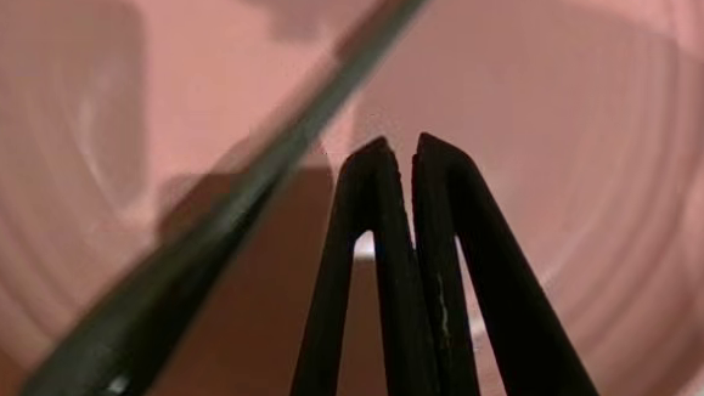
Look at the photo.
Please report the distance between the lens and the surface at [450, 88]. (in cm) 17.9 centimeters
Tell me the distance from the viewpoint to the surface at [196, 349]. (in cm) 16.4 centimeters
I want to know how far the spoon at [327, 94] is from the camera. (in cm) 17.2 centimeters
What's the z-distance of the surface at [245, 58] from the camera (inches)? 6.7 inches
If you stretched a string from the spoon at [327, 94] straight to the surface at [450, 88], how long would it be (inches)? 1.1 inches
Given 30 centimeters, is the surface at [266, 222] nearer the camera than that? Yes
